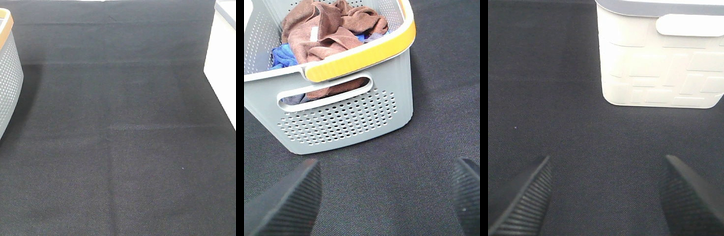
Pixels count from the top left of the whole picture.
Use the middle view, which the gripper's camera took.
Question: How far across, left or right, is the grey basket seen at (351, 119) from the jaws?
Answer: 47 mm left

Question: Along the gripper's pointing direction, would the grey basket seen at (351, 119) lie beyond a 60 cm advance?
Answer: no

